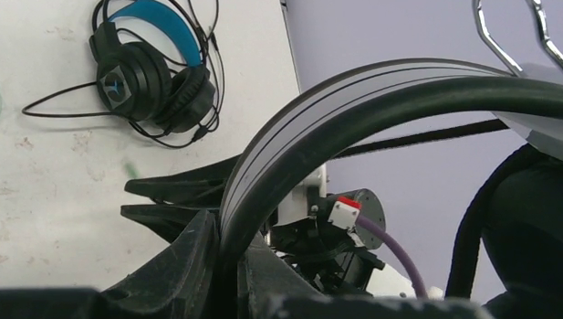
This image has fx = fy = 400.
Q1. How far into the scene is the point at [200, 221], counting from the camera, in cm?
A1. About 12.4 centimetres from the camera.

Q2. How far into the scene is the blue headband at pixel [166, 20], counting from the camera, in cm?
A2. About 60.3 centimetres from the camera.

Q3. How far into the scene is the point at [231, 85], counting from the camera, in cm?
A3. About 73.0 centimetres from the camera.

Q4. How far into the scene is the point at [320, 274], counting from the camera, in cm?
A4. About 40.0 centimetres from the camera.

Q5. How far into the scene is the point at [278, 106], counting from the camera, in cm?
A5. About 83.2 centimetres from the camera.

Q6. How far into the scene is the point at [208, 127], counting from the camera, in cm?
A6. About 66.2 centimetres from the camera.

